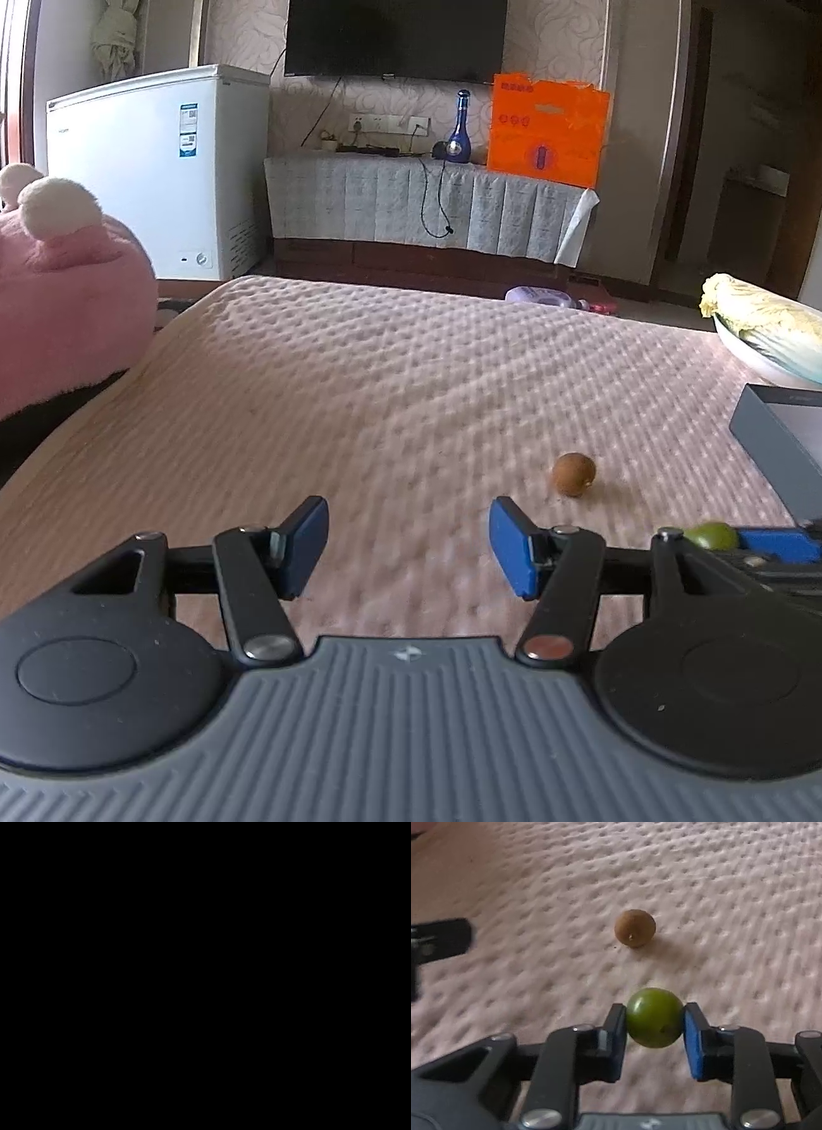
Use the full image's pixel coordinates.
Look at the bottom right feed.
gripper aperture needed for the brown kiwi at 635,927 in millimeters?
26 mm

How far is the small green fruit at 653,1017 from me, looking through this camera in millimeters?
130 mm

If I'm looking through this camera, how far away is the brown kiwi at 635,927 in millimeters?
233 mm

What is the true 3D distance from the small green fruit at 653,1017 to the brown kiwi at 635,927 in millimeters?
108 mm

